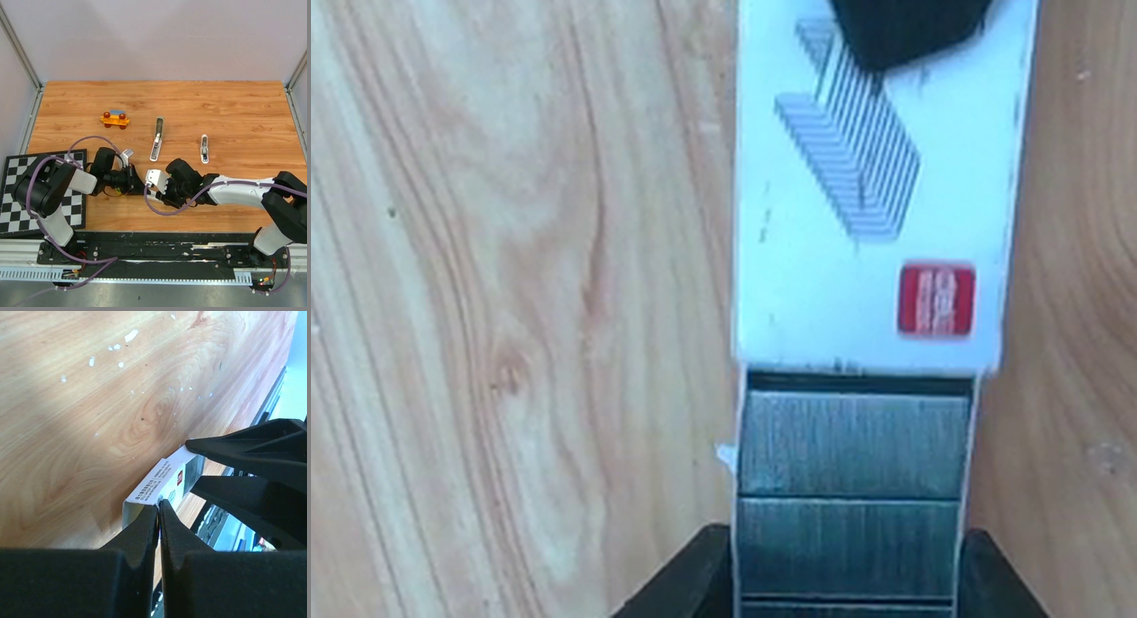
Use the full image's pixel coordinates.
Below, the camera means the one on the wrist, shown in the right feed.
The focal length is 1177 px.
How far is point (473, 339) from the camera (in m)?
0.15
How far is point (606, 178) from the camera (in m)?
0.14
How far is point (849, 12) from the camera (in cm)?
11.2
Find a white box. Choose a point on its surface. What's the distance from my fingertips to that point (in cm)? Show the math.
Where the fingertips would meet: at (848, 559), depth ≈ 14.9 cm
White box: at (882, 221), depth ≈ 12.8 cm
Ahead = object depth − fingertip depth = 12.8 − 14.9 = -2.1 cm
Right of the fingertips ≈ 0.5 cm
Down from the fingertips ≈ -3.9 cm
Distance = √(ahead² + right² + down²) = √((-2.1)² + 0.5² + (-3.9)²) = 4.5 cm
